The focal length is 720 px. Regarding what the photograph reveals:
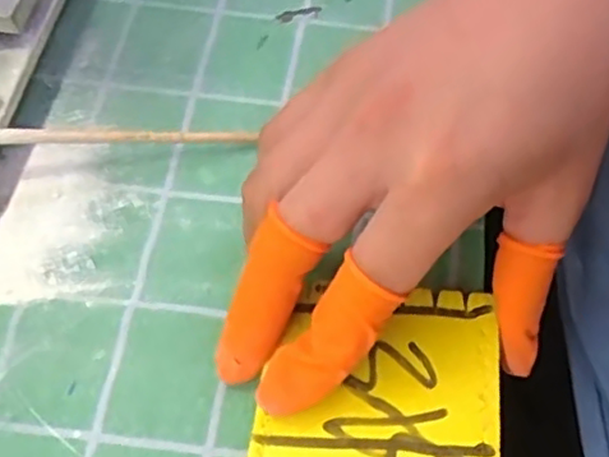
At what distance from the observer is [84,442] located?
254mm

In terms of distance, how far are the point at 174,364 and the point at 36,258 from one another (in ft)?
0.228

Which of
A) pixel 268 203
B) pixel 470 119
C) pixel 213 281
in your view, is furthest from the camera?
pixel 213 281

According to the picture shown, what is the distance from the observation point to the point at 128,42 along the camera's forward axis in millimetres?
333

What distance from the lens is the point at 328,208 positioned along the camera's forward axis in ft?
0.711

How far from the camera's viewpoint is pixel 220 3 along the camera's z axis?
0.340m

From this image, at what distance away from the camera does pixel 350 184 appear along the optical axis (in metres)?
0.214

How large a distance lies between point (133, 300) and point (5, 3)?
0.410 ft

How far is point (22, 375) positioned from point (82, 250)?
4.9 centimetres

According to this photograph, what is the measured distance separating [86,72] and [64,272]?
0.096m

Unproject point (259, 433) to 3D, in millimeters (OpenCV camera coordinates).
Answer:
(-13, 66, 238)

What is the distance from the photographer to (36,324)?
274mm

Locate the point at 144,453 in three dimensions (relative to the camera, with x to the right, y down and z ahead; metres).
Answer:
(-0.052, 0.074, 0.251)

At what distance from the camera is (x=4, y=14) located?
288mm

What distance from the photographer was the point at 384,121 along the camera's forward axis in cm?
20.7

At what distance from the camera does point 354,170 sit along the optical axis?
212mm

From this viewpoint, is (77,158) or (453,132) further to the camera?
(77,158)

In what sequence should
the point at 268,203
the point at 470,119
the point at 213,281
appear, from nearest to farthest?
the point at 470,119 → the point at 268,203 → the point at 213,281

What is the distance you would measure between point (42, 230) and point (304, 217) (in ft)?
0.405

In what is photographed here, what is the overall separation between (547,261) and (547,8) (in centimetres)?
8.3

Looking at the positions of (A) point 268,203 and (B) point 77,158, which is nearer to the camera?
(A) point 268,203

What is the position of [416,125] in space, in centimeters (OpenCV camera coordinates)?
(3.2, -2.9, 20.2)
